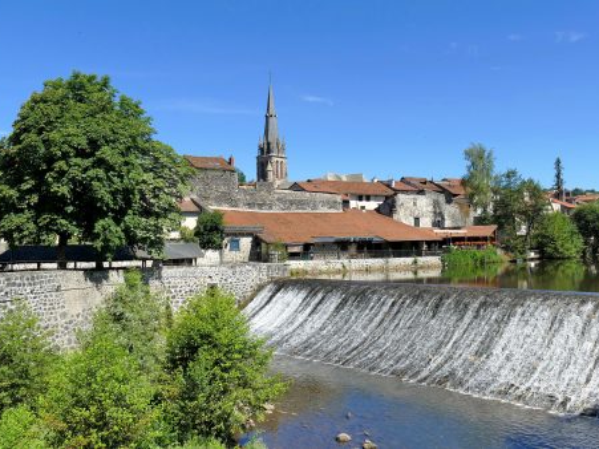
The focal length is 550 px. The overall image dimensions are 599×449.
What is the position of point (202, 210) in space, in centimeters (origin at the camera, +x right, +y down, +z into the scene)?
(-830, -119, 4728)

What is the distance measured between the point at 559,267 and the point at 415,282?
65.9 ft

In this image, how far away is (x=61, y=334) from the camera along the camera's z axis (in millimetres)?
21090

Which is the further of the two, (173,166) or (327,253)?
(327,253)

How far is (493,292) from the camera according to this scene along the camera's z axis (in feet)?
76.8

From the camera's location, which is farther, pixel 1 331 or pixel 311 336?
pixel 311 336

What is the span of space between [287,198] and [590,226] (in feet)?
122

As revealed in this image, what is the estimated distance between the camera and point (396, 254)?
52.7 meters

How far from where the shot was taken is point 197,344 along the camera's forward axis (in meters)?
14.1

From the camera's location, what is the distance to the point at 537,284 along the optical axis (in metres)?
37.4

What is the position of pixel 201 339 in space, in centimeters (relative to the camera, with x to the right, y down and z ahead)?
(-249, 292, 1400)

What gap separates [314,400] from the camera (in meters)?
18.8

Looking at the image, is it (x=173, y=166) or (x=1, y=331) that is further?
(x=173, y=166)

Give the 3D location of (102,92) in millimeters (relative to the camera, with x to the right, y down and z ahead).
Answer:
(-8563, -5761, 24157)

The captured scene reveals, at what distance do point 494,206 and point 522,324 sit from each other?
50.1 meters

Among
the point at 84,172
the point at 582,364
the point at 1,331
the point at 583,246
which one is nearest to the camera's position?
the point at 1,331

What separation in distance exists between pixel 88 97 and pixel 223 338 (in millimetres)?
14792

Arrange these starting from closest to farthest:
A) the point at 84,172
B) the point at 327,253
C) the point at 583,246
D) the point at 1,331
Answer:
the point at 1,331, the point at 84,172, the point at 327,253, the point at 583,246

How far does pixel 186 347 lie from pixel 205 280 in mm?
17273

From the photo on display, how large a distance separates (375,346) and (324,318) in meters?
4.43

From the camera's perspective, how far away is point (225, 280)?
32.8m

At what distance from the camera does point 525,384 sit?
18.1 metres

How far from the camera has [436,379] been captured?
19.9 meters
